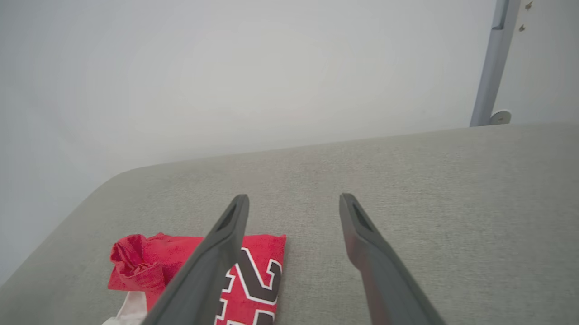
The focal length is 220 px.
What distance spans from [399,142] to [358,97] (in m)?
0.20

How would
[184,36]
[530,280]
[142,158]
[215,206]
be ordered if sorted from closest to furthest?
[530,280], [215,206], [184,36], [142,158]

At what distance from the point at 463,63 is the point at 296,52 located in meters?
0.36

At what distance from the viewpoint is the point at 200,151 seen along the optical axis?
0.69m

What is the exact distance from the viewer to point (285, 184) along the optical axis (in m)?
0.35

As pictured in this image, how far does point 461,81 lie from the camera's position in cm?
48.0

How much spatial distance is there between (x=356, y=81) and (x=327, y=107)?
0.09 meters

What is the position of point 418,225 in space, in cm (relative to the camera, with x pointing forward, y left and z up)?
(24.3, -14.4, -7.0)

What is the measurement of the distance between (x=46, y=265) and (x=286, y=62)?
64.7 cm

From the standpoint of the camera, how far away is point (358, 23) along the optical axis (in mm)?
430

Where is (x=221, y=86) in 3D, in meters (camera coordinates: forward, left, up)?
(0.545, 0.165, 0.185)

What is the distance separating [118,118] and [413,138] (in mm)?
749

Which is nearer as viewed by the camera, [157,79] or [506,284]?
[506,284]

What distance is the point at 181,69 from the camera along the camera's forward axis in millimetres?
526

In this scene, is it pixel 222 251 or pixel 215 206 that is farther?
pixel 215 206

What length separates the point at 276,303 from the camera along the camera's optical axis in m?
0.23

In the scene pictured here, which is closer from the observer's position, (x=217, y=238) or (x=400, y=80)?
(x=217, y=238)

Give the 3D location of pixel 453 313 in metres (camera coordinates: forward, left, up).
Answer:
(0.178, -0.138, -0.128)

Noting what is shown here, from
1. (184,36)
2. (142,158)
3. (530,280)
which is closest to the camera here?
(530,280)

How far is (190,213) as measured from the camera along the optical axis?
1.197 ft

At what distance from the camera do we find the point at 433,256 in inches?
8.47

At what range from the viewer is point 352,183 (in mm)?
316

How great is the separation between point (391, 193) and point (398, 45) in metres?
0.34
